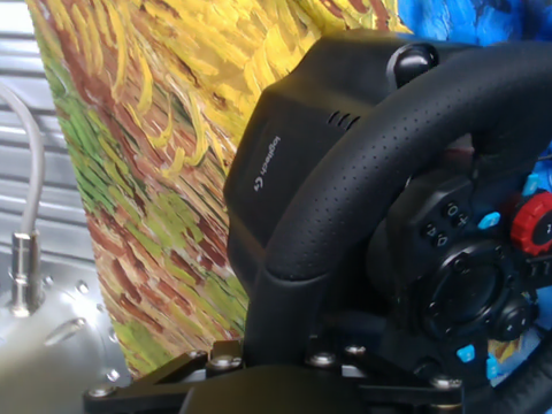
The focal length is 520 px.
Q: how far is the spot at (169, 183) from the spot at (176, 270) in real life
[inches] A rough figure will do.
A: 4
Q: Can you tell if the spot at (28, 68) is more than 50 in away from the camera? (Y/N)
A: N
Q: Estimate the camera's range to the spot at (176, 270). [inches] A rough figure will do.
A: 21
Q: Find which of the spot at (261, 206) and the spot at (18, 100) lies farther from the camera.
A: spot at (18, 100)
